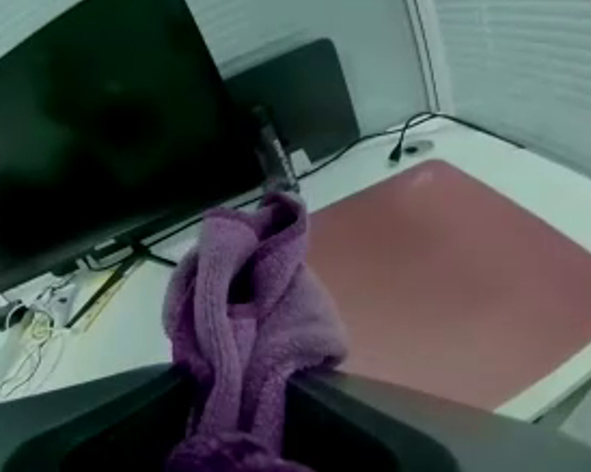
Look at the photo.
Query: How far does the purple cloth at (242,337) lie from the point of view of this shot (centimeters)? Answer in a sentence.
Result: The range from the camera to the purple cloth at (242,337) is 9.4 cm.
Query: For the surface at (285,61) and the surface at (337,350), whose distance to the camera is larger? Answer in a sentence.
Result: Given the surface at (285,61) and the surface at (337,350), the farther one from the lens is the surface at (285,61).
Query: I want to know how far the purple cloth at (242,337) is from the surface at (272,132). Give it in centimeters. Answer in a sentence.
Result: A string stretched from the purple cloth at (242,337) to the surface at (272,132) would measure 51.1 cm.
